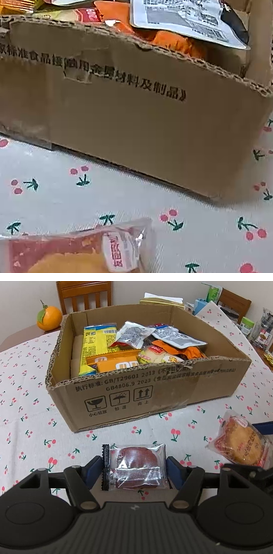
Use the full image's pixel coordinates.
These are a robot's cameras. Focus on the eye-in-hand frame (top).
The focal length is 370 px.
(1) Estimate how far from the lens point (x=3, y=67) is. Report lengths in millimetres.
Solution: Somewhere near 168 mm.
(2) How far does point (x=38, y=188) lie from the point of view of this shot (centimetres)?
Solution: 18.5 cm or so.
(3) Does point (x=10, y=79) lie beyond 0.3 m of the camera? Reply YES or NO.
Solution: NO.
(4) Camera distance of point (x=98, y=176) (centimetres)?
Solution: I'd say 19.6 cm.
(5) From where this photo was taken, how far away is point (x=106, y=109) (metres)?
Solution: It's 0.170 m away.
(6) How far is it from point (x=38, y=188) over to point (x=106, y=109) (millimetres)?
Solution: About 54 mm.
